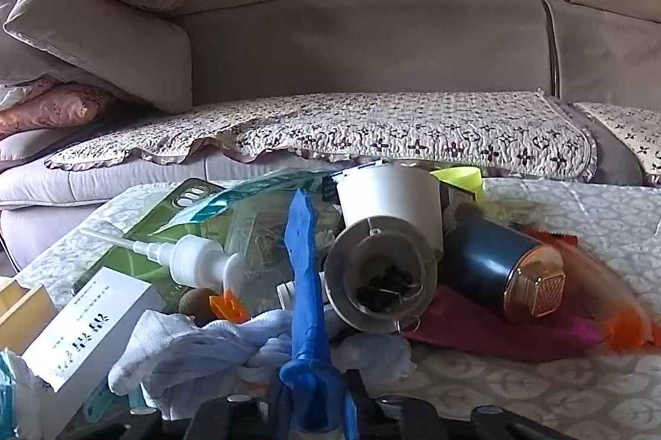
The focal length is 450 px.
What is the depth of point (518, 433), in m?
0.080
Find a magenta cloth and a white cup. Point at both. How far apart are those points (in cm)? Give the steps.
Magenta cloth: pixel (483, 326), depth ≈ 15.8 cm
White cup: pixel (391, 201), depth ≈ 17.3 cm
Offset in the image plane ≈ 5.8 cm
Depth offset = 17.3 − 15.8 = 1.5 cm
Straight-line distance = √(offset in the image plane² + depth offset²) = √(5.8² + 1.5²) = 6.0 cm
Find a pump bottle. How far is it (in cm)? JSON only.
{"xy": [196, 258], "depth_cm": 17.9}
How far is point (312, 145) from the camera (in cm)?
60.9
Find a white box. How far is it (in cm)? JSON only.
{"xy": [89, 339], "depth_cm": 14.3}
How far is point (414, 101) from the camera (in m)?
0.851
